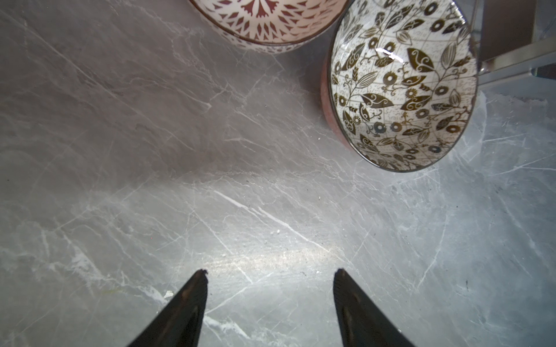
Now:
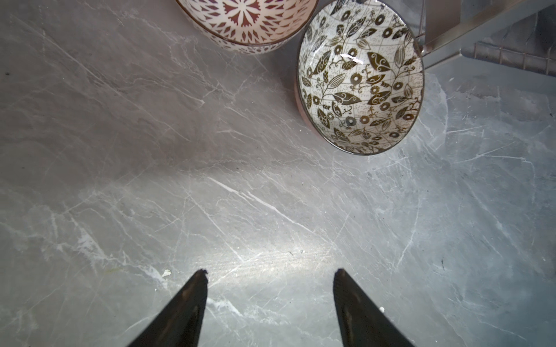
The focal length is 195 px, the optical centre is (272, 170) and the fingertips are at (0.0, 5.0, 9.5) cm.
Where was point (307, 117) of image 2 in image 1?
[336, 122]
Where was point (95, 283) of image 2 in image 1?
[92, 304]
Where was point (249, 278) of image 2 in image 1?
[258, 300]
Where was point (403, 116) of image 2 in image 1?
[447, 128]
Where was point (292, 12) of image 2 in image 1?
[318, 1]
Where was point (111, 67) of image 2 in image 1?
[105, 65]
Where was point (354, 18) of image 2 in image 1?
[399, 5]
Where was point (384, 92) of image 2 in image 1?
[422, 96]
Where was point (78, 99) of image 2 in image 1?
[67, 102]
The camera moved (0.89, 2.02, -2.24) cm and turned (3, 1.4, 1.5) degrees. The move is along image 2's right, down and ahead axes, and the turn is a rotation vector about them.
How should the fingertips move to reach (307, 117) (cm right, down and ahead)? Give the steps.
Same point in image 1: (336, 122)
Lens distortion: small
With the camera's turn undone = (336, 122) rotated by (-3, -1.4, -1.5) degrees = (329, 131)
Disparity in x = 329 - 307 = 22 px
Pixels from centre = 329 - 272 = 57 px
Depth = (focal length * move right - pixels from centre * move ahead) / disparity = (195 * 0.89 - 57 * (-2.24)) / 22 = (173.55 - (-127.68)) / 22 = 301.23 / 22 = 13.7 cm
Right of the camera ≈ 2.5 cm
Down from the camera ≈ -3.5 cm
From the fingertips = (right, down, depth) - fingertips = (2.5, -3.5, 13.7) - (0.0, 5.0, 9.5) = (2.5, -8.5, 4.2) cm
Would the fingertips close on that exact spot? no
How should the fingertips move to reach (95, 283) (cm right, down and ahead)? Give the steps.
Same point in image 1: (92, 304)
Lens distortion: small
With the camera's turn undone = (92, 304) rotated by (-3, -1.4, -1.5) degrees = (79, 328)
Disparity in y = 328 - 283 = 45 px
Pixels from centre = 328 - 170 = 158 px
Depth = (focal length * move down - pixels from centre * move ahead) / disparity = (195 * 2.02 - 158 * (-2.24)) / 45 = (393.9 - (-353.92)) / 45 = 747.82 / 45 = 16.6 cm
Right of the camera ≈ -15.0 cm
Down from the camera ≈ 9.1 cm
From the fingertips = (right, down, depth) - fingertips = (-15.0, 9.1, 16.6) - (0.0, 5.0, 9.5) = (-15.0, 4.1, 7.1) cm
Would the fingertips close on that exact spot? no
